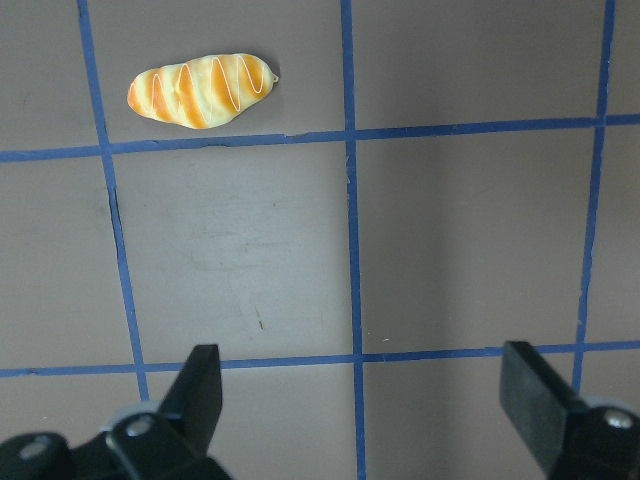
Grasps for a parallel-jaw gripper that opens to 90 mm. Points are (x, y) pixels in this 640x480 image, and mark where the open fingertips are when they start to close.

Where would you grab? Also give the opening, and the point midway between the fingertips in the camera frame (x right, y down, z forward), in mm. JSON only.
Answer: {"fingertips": [[193, 49], [216, 139]], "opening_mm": 82, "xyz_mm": [-114, -133, 436]}

